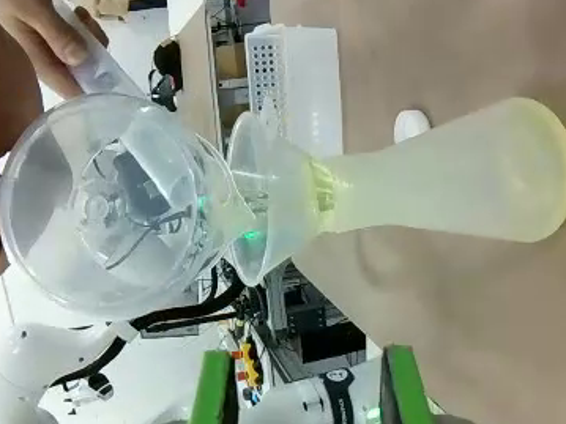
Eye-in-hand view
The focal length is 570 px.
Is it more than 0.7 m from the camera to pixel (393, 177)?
No
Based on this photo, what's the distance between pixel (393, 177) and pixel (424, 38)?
About 0.244 m
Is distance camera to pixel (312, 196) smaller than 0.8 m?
Yes
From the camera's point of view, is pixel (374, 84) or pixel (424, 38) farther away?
Pixel (374, 84)
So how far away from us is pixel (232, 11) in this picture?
About 4.290 m
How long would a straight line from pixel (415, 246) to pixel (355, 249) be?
About 0.175 m
